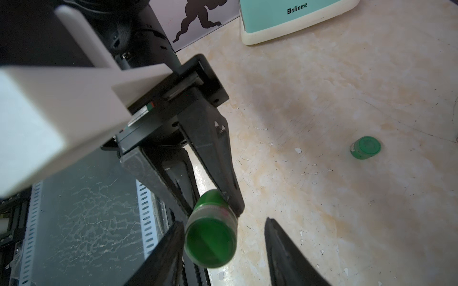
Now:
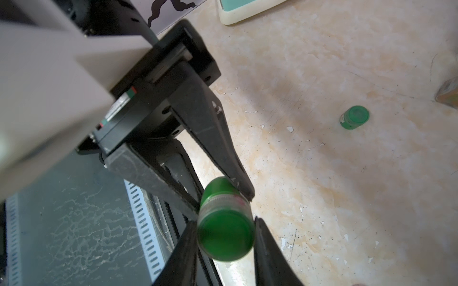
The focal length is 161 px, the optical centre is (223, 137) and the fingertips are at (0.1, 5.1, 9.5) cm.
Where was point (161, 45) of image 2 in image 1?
[179, 72]
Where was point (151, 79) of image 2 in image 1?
[167, 97]
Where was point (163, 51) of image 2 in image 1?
[180, 77]
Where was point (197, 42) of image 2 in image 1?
[208, 72]
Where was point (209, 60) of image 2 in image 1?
[218, 87]
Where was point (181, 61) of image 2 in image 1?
[193, 86]
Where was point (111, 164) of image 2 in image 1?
[125, 162]
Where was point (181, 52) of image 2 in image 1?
[194, 78]
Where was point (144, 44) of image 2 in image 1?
[166, 70]
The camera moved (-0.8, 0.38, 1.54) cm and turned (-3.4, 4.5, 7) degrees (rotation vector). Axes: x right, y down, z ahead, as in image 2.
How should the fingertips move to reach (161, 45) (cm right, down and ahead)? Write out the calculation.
Match in image 1: (179, 72)
Lens distortion: small
With the camera's turn undone = (179, 72) rotated by (3.4, -4.5, -7) degrees = (155, 66)
Parallax in y = 66 - 45 = 21 px
Pixels from centre = 66 - 137 = -71 px
Depth = (focal length * move down - pixels from centre * move ahead) / parallax = (161 * 0.38 - (-71) * 1.54) / 21 = (61.18 - (-109.34)) / 21 = 170.52 / 21 = 8.1 cm
Right of the camera: about -3.1 cm
Down from the camera: about -4.3 cm
Offset = (right, down, depth) - fingertips = (-3.1, -4.3, 8.1) - (0.1, 5.1, 9.5) = (-3.2, -9.4, -1.4) cm
Between the fingers? no
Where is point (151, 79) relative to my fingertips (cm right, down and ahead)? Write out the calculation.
Match in image 1: (167, 97)
Lens distortion: small
With the camera's turn undone = (167, 97) rotated by (3.4, -4.5, -7) degrees = (146, 94)
Parallax in y = 94 - 79 = 15 px
Pixels from centre = 94 - 137 = -43 px
Depth = (focal length * move down - pixels from centre * move ahead) / parallax = (161 * 0.38 - (-43) * 1.54) / 15 = (61.18 - (-66.22)) / 15 = 127.4 / 15 = 8.5 cm
Right of the camera: about -3.8 cm
Down from the camera: about -2.9 cm
Offset = (right, down, depth) - fingertips = (-3.8, -2.9, 8.5) - (0.1, 5.1, 9.5) = (-3.9, -8.0, -1.0) cm
Between the fingers? no
